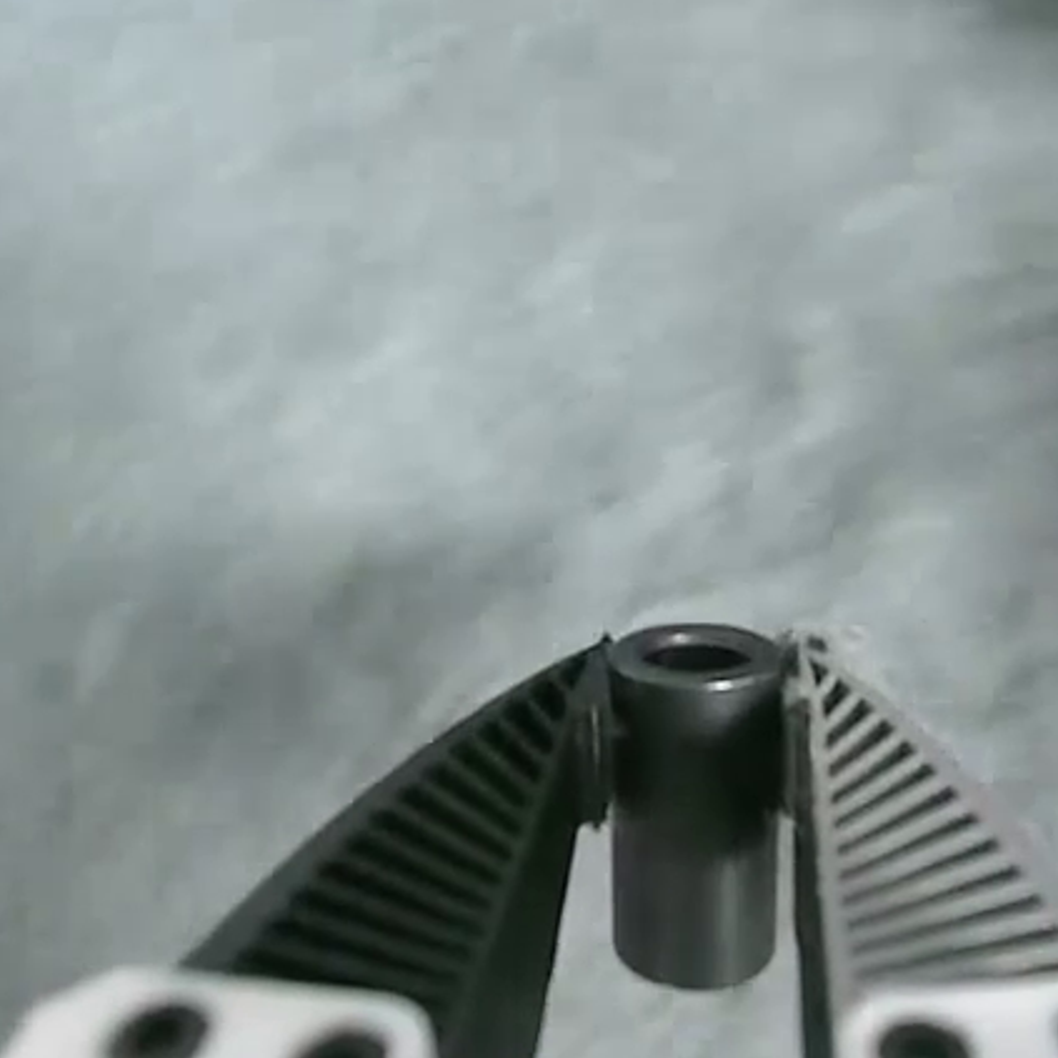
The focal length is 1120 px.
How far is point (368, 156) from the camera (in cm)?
22.5
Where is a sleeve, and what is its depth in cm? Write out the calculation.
Position in the image: (694, 834)
Endpoints: (699, 626), (699, 989)
Apparent span = 989 - 626 = 363 px
Actual span ≈ 4.2 cm
Distance = focal length × actual span / apparent span = 1120 × 4.2 / 363 = 13.0 cm
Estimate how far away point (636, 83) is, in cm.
21.3
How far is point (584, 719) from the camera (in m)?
0.121
